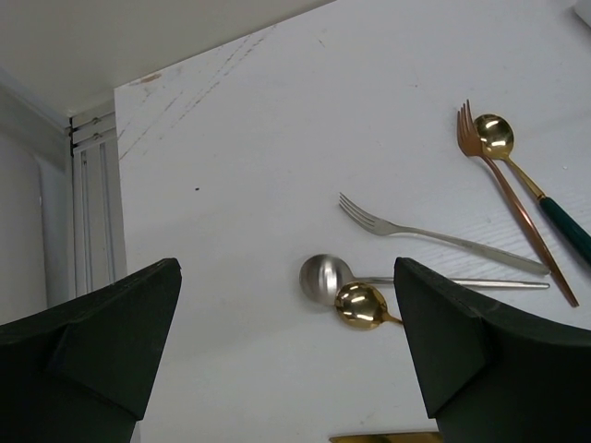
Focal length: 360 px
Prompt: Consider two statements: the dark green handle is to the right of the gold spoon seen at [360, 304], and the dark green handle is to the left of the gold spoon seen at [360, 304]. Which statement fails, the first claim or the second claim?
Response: the second claim

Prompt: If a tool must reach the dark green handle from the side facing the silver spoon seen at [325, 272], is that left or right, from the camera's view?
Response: left

